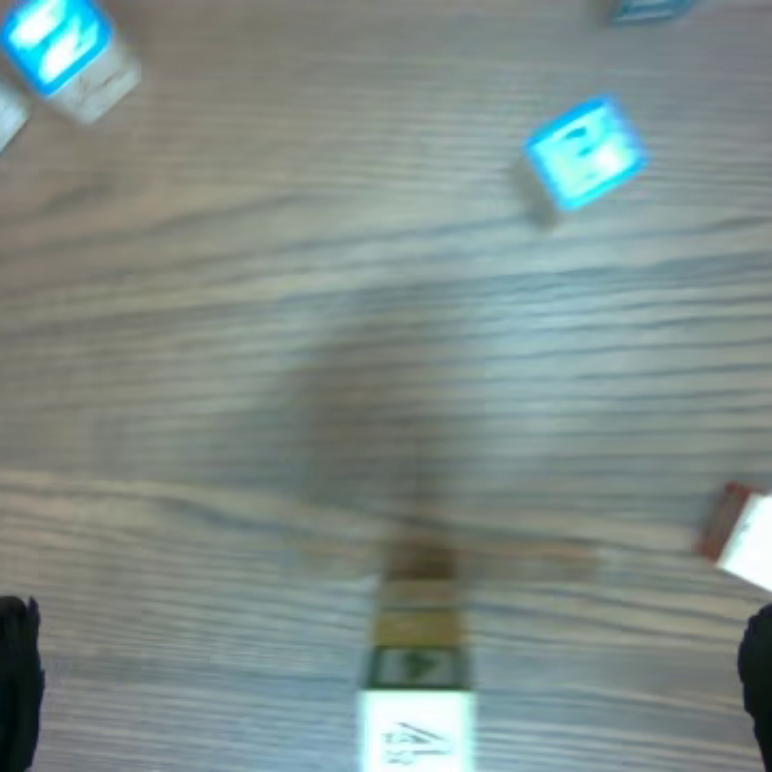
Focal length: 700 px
How far is the blue cube @ (584, 151) from the end effector fingertips, in metres? Leave out the unit.
=> 0.191
